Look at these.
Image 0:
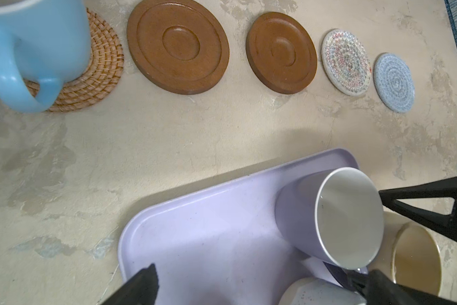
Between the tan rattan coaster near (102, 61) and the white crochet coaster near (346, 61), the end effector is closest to the tan rattan coaster.
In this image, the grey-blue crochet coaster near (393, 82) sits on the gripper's right.
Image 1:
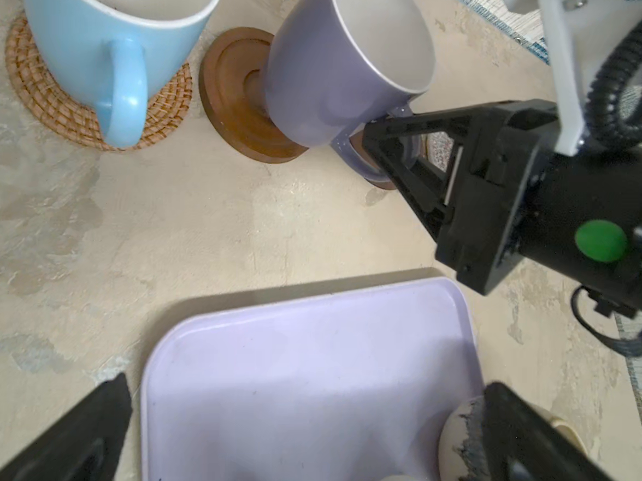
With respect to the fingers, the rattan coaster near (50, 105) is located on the left.
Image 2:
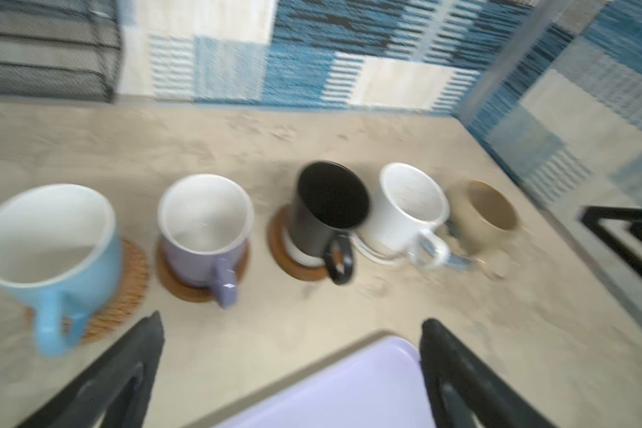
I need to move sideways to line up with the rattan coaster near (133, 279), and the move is 17 cm left.
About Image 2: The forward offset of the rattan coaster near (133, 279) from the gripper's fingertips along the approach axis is 17 cm.
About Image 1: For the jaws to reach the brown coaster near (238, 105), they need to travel 5 cm left, 2 cm up and 22 cm forward.
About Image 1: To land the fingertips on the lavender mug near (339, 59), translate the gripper 2 cm right, 6 cm up and 14 cm forward.
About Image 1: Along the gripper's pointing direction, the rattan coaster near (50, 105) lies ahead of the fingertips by 15 cm.
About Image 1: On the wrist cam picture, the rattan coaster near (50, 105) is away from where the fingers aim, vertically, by 3 cm up.
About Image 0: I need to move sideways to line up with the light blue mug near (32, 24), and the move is 13 cm left.
